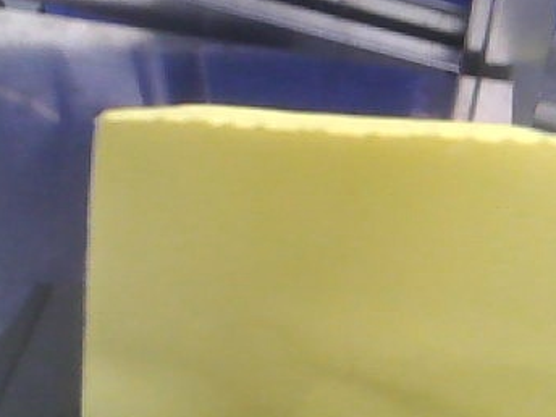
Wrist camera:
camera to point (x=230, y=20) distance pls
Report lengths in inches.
Roughly 25.4 inches from the viewpoint.

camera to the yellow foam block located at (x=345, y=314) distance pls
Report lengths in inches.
Roughly 3.4 inches from the viewpoint.

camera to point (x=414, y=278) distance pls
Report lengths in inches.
Roughly 3.3 inches from the viewpoint.

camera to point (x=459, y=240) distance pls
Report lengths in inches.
Roughly 3.2 inches from the viewpoint.

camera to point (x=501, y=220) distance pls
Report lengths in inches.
Roughly 3.2 inches from the viewpoint.

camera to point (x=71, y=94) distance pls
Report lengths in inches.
Roughly 22.7 inches from the viewpoint.

